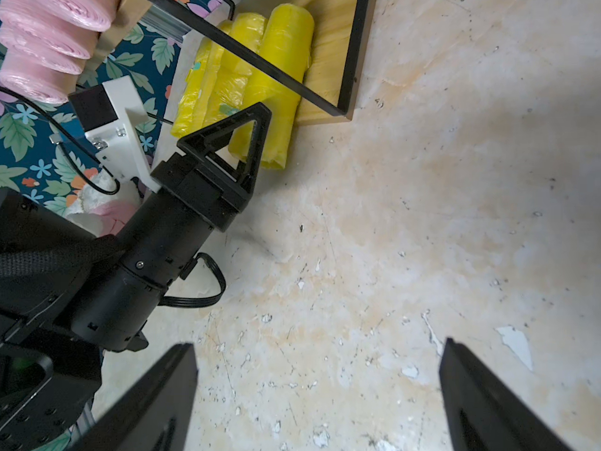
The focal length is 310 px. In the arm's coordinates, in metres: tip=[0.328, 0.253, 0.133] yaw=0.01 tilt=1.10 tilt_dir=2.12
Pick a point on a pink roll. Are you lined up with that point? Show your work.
Pink roll: pixel (70, 40)
Going straight down, the gripper lands at: (468, 346)
Gap right in the image ≈ -0.154 m
Gap up in the image ≈ 0.174 m
Image right, in the arm's axes = (cos(yaw), sin(yaw)) = (cos(0.01), sin(0.01)) = (1.000, 0.010)
Image up, in the arm's axes = (-sin(yaw), cos(yaw)) = (-0.010, 1.000)
Move = gap right × image right + gap up × image up = -0.154 × (1.000, 0.010) + 0.174 × (-0.010, 1.000) = (-0.156, 0.172) m
New position = tip + move = (0.328, 0.253) + (-0.156, 0.172) = (0.172, 0.425) m
Distance to move = √((-0.156)² + 0.172²) = 0.232 m
Lined up (within 0.02 m)? 0.232 ≥ 0.02, so no
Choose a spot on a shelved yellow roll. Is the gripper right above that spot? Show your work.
Shelved yellow roll: pixel (286, 40)
Going straight down, the gripper lands at: (468, 346)
Gap right in the image ≈ -0.099 m
Gap up in the image ≈ 0.238 m
Image right, in the arm's axes = (cos(yaw), sin(yaw)) = (cos(0.01), sin(0.01)) = (1.000, 0.010)
Image up, in the arm's axes = (-sin(yaw), cos(yaw)) = (-0.010, 1.000)
Move = gap right × image right + gap up × image up = -0.099 × (1.000, 0.010) + 0.238 × (-0.010, 1.000) = (-0.101, 0.237) m
New position = tip + move = (0.328, 0.253) + (-0.101, 0.237) = (0.227, 0.490) m
Distance to move = √((-0.101)² + 0.237²) = 0.258 m
Lined up (within 0.02 m)? 0.258 ≥ 0.02, so no
